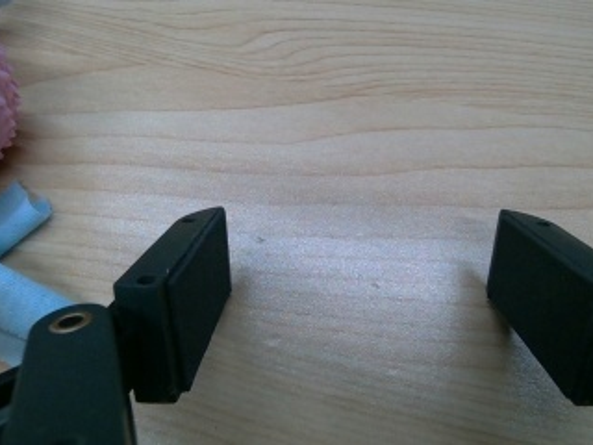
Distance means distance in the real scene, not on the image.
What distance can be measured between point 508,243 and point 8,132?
0.438 ft

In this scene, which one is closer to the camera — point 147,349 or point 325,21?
point 147,349

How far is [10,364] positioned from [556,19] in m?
0.21

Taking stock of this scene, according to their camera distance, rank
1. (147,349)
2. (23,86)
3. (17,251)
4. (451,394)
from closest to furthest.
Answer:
1. (147,349)
2. (451,394)
3. (17,251)
4. (23,86)

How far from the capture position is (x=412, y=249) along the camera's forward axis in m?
0.11

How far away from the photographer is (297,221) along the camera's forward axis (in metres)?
0.11

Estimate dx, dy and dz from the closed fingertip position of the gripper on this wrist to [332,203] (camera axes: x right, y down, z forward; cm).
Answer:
(-0.7, -1.4, 0.3)

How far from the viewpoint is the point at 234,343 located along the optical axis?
98mm

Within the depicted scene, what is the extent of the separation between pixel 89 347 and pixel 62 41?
0.468ft

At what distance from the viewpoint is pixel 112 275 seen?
0.356ft

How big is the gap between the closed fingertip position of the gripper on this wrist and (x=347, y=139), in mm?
37

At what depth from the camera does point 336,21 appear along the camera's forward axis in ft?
0.50

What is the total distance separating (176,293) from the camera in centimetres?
6.4

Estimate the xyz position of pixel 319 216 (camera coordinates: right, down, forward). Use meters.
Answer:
(0.007, -0.002, 0.113)

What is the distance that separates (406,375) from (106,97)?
127mm

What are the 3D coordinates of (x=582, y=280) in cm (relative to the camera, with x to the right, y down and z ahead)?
(4.7, 0.9, 6.2)

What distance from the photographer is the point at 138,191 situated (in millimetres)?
120

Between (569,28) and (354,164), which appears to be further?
(569,28)

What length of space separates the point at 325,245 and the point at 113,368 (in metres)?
0.07

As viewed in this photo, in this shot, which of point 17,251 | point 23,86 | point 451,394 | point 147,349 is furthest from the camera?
point 23,86

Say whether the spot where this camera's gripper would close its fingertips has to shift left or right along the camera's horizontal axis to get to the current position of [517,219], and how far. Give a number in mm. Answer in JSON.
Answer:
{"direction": "right", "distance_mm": 28}

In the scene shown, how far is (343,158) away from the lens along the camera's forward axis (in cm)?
12.2

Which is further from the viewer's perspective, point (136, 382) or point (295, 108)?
point (295, 108)

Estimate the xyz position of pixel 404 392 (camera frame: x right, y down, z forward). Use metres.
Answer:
(0.025, 0.039, 0.090)

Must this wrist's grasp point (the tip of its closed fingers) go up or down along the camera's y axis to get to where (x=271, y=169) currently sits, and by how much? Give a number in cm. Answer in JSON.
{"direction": "up", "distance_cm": 2.4}

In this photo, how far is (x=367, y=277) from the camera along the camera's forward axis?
0.10m

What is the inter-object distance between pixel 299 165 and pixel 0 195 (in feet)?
0.28
